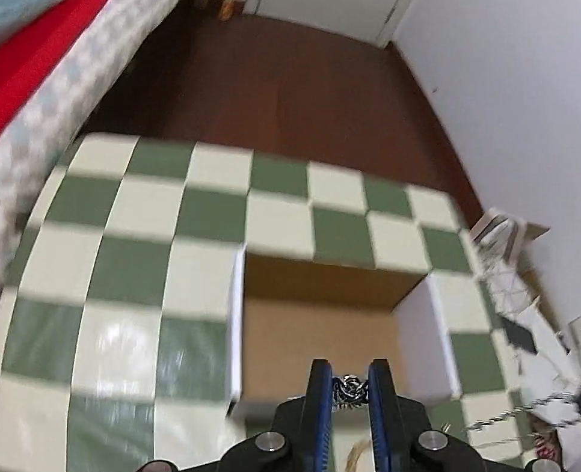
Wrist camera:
camera to the surface at [378, 38] distance pls
A. 41 feet B. 23 feet C. 13 feet D. 7 feet
-> D.
How far away from the viewer does the surface at [69, 214] sit? (in feet) No need to be exact.
-> 1 foot.
Nearer to camera: the surface at [298, 133], or the surface at [483, 328]?
A. the surface at [483, 328] B. the surface at [298, 133]
-> A.
i need the depth for the surface at [208, 98]
A. 19 feet B. 2 feet C. 4 feet D. 9 feet
-> C.
What's the z-distance of the surface at [506, 36] from the camera?
A. 4 feet B. 6 feet
-> A.
Estimate how far the surface at [506, 36] lies from the surface at [298, 133] in the physical scene.
A. 3 feet B. 2 feet
-> A.
how far apart the surface at [208, 98] and the surface at [69, 214]
A. 6 feet B. 3 feet
-> B.
